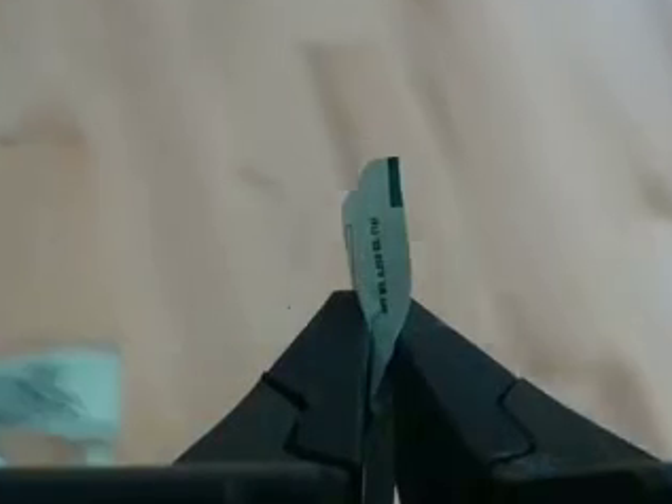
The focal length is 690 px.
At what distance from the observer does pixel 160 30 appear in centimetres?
26.5

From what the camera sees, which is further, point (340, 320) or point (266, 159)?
point (266, 159)

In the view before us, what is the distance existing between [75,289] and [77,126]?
6.1 centimetres

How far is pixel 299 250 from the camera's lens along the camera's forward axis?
0.258m

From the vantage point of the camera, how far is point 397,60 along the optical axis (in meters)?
0.281

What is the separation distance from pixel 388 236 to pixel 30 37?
8.62 inches

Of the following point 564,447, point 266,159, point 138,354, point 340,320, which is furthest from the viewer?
point 266,159

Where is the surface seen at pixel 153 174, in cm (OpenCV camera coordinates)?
(-6.8, -2.9, 25.4)

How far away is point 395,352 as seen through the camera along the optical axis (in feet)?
0.297

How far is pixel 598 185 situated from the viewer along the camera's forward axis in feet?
0.936

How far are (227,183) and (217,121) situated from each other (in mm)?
25

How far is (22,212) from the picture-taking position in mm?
243

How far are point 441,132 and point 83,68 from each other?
0.466 ft

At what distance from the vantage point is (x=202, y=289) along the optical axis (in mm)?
249

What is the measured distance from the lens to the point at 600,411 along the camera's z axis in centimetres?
26.6

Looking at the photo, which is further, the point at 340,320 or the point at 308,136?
the point at 308,136

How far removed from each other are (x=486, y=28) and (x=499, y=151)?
0.055 meters

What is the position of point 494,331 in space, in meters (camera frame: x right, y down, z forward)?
(0.060, 0.030, 0.265)

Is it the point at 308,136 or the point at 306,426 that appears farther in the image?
the point at 308,136

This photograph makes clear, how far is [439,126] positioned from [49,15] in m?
0.159

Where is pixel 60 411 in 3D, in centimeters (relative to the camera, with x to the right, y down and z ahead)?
(-9.2, 5.3, 22.9)

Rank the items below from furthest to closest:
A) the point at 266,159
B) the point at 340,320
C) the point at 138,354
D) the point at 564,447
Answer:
the point at 266,159
the point at 138,354
the point at 340,320
the point at 564,447

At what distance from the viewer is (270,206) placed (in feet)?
0.851
